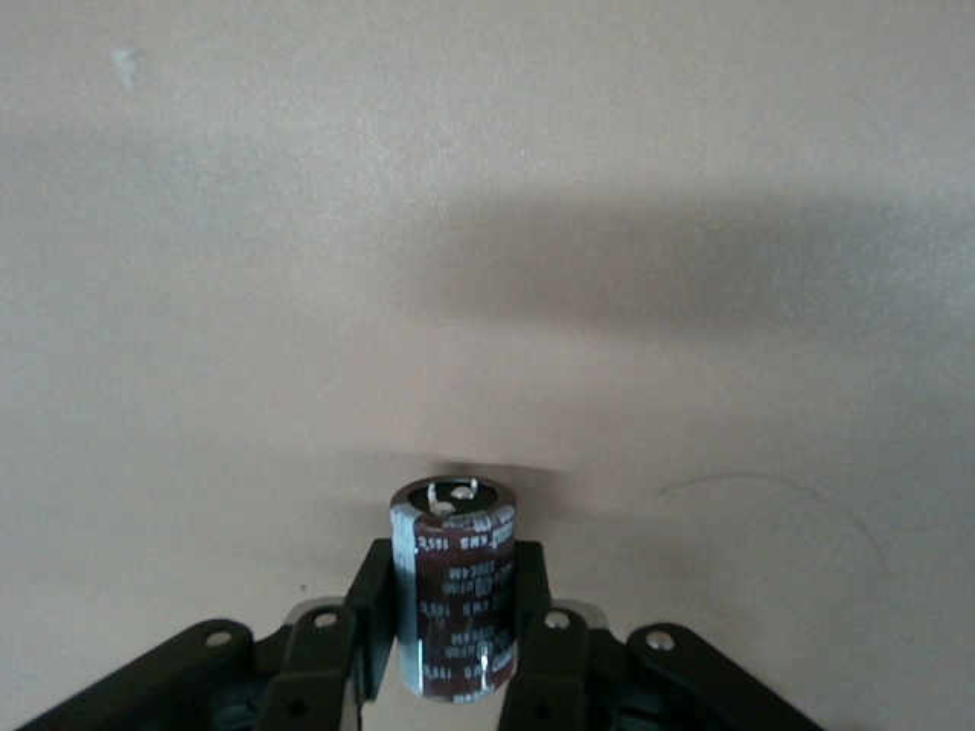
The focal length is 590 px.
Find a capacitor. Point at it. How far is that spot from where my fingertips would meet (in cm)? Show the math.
Where the fingertips would meet: pixel (455, 595), depth ≈ 16.4 cm
Capacitor: pixel (451, 587), depth ≈ 13.2 cm
Forward = object depth - fingertip depth = 13.2 - 16.4 = -3.2 cm
Right of the fingertips ≈ 0.1 cm
Down from the fingertips ≈ -1.4 cm
Distance = sqrt(forward^2 + right^2 + down^2) = sqrt((-3.2)^2 + 0.1^2 + (-1.4)^2) = 3.5 cm
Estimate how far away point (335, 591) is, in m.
0.182
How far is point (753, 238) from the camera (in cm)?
14.2
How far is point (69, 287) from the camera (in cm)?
16.8
